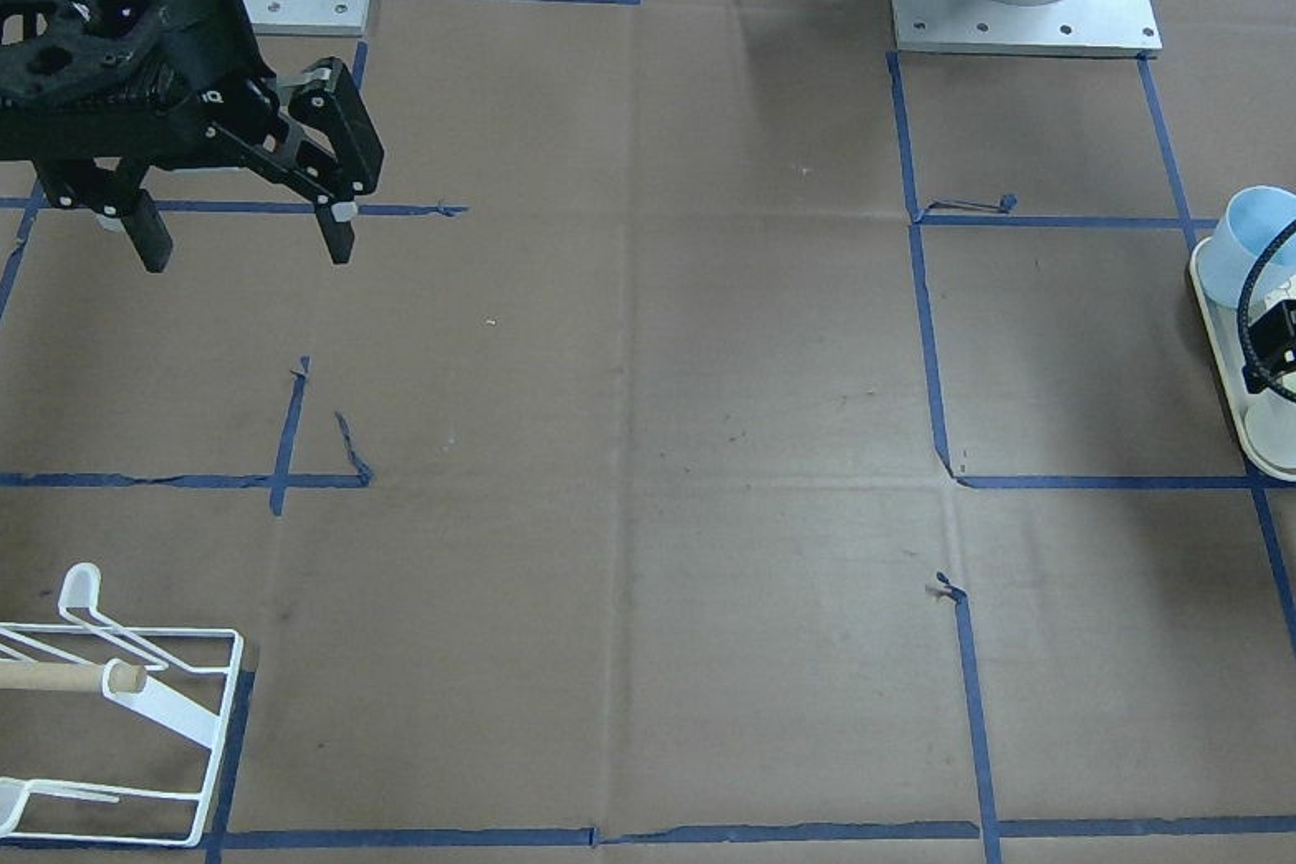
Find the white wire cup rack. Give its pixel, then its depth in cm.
(73, 725), 74.7 cm
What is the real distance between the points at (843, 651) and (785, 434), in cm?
16.5
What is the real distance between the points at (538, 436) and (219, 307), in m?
0.28
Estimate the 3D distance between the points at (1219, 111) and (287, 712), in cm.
91.7
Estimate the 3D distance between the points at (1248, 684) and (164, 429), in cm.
80.3
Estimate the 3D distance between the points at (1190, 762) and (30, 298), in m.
0.92
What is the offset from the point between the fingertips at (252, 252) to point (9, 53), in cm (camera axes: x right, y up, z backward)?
-1.8, 6.2, 17.0
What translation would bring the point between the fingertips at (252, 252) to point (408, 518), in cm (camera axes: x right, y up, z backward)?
1.1, -18.0, -25.2
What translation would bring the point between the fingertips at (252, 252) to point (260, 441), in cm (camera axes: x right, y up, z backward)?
-10.5, -12.6, -27.6
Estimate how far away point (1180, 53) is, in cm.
109.3
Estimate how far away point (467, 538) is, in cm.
83.0
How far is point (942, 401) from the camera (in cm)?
89.9
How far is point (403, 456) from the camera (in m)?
0.86
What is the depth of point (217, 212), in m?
0.95
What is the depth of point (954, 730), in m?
0.78
